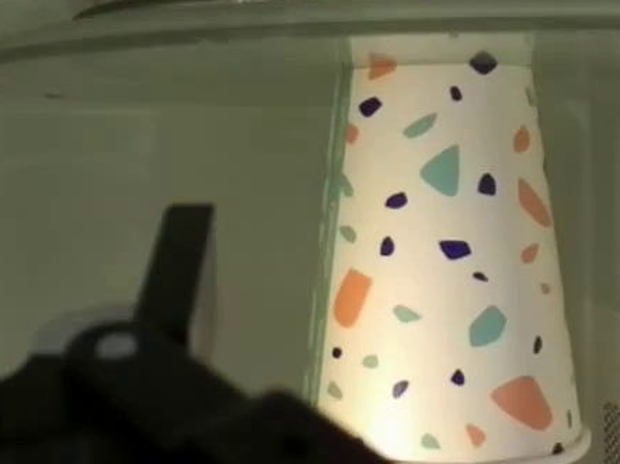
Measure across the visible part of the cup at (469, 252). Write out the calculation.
Actual size ≈ 6.4 cm
Endpoints: (328, 267), (555, 244)
Size in pixels = √((555 - 328)² + (267 - 244)²) = 228 px
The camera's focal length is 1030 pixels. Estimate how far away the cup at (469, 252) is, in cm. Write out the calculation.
Distance from the camera = focal length × actual size / size in pixels = 1030 × 6.4 / 228 = 28.9 cm
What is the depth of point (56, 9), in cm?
22.5
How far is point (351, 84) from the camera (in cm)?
30.0
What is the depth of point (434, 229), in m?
0.28
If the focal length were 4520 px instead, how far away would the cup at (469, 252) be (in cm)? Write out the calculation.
Distance from the camera = focal length × actual size / size in pixels = 4520 × 6.4 / 228 = 126.9 cm
